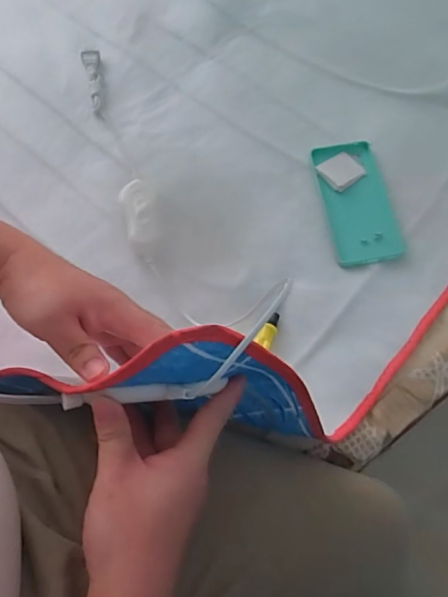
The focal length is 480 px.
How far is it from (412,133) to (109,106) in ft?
1.27

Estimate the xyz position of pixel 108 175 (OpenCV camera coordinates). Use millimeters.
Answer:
(-142, -151, 577)

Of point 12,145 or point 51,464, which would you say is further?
point 12,145

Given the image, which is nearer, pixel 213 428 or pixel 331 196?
pixel 213 428

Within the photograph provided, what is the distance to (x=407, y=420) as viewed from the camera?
464 millimetres

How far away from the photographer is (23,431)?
0.34 meters

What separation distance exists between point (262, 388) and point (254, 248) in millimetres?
203

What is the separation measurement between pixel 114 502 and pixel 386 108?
1.859 feet

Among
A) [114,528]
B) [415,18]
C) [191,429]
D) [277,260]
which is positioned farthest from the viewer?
[415,18]

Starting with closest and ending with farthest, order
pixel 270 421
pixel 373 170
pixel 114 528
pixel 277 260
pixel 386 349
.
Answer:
pixel 114 528 < pixel 270 421 < pixel 386 349 < pixel 277 260 < pixel 373 170

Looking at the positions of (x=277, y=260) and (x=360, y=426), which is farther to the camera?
(x=277, y=260)

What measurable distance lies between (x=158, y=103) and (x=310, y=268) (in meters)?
0.30

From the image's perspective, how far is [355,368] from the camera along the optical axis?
47.8 cm

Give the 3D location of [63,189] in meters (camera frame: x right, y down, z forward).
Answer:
(-0.192, -0.130, 0.560)

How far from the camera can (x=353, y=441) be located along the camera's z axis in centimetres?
44.9

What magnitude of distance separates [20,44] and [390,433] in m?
0.69

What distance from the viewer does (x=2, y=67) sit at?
63.6cm

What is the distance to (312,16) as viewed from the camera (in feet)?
2.24

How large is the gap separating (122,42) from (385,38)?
0.36 m

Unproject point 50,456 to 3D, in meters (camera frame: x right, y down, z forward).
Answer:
(-0.126, 0.115, 0.336)

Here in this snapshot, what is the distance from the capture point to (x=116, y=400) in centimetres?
30.6

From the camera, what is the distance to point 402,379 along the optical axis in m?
0.47

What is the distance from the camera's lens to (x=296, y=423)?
15.81 inches
